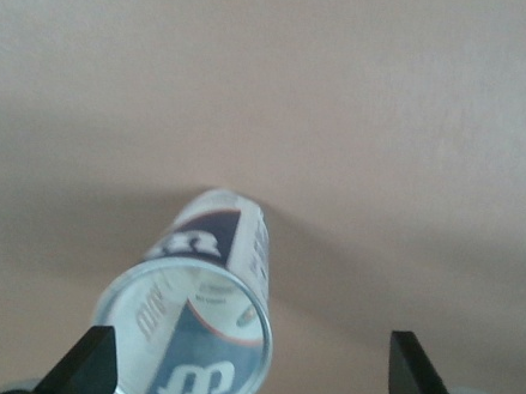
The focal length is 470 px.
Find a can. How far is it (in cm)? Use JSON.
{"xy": [165, 374], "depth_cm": 23.2}
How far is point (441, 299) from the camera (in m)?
0.41
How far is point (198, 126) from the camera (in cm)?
38.4
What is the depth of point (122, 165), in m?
0.39
